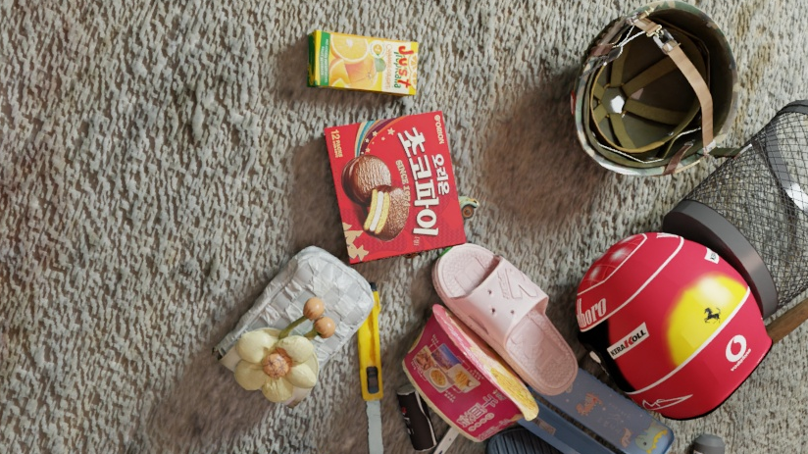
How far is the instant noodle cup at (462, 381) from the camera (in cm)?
107.4
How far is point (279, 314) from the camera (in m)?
0.938
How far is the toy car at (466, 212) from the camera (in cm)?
107.6
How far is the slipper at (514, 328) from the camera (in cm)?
111.4
